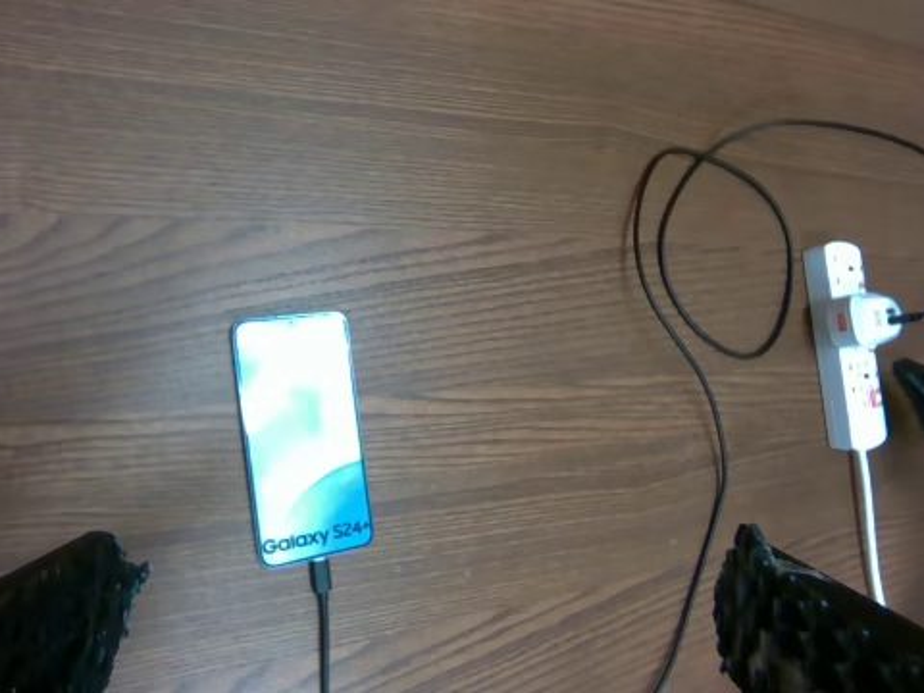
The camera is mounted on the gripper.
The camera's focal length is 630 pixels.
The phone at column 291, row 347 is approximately 0.074 metres in width.
